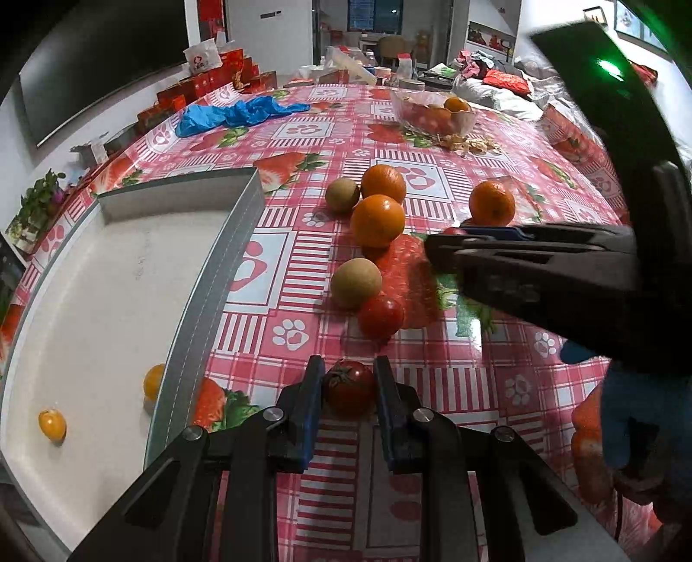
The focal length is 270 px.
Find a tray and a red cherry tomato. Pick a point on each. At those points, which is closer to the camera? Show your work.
Tray: at (140, 276), depth: about 15.6 cm
Red cherry tomato: at (380, 317), depth: about 12.8 cm
Depths: 12.8 < 15.6
Closer: red cherry tomato
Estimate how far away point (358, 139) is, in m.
0.282
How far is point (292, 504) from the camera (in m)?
0.090
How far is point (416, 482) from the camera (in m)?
0.097
